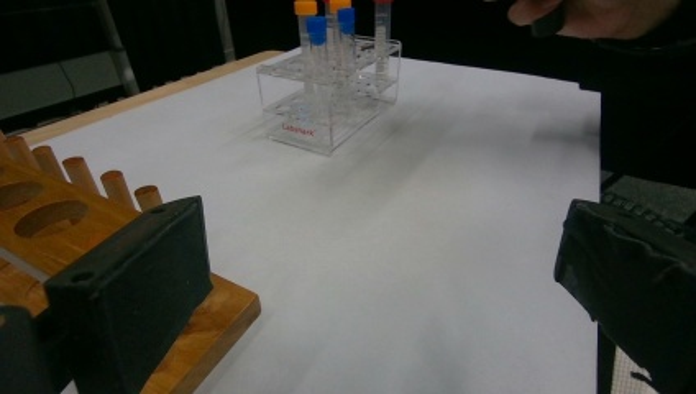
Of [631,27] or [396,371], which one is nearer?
[396,371]

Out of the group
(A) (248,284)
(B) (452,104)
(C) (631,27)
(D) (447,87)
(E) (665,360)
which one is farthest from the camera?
(D) (447,87)

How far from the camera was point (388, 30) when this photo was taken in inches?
15.30

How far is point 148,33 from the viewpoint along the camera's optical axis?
2046 millimetres

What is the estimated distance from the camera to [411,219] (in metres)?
0.263

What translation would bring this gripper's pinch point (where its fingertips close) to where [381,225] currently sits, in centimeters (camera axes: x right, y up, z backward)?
(1.5, -1.4, -14.4)

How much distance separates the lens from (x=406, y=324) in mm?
190

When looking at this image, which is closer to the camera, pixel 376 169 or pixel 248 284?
pixel 248 284

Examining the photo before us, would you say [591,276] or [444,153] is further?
[444,153]

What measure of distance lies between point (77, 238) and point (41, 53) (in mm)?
2088

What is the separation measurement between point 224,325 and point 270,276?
49 mm

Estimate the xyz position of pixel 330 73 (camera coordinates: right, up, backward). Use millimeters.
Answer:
(-14, 114, -326)

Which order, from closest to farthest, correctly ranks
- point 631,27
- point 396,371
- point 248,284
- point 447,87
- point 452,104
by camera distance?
1. point 396,371
2. point 248,284
3. point 631,27
4. point 452,104
5. point 447,87

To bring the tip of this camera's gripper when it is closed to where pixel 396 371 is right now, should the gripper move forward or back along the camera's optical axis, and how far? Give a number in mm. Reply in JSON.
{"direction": "forward", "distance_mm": 56}

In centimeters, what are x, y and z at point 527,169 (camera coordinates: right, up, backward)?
(16.3, 2.4, -31.8)

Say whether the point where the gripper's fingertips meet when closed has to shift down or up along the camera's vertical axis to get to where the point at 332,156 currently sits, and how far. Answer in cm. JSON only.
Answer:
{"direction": "up", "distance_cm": 4.5}

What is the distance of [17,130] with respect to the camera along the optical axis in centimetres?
169.4

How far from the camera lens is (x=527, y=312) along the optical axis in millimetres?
196

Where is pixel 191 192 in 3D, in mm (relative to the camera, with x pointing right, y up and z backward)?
(-127, 3, -291)

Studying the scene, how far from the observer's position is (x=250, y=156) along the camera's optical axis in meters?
0.339

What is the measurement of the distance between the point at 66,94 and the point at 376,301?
1.806 meters

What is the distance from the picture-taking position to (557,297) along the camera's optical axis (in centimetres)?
20.3

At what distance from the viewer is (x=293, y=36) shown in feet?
4.710

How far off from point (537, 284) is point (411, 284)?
0.076 meters

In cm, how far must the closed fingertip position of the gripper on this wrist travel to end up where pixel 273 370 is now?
10.6

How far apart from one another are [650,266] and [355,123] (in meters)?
0.345

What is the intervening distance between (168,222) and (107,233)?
0.069 m
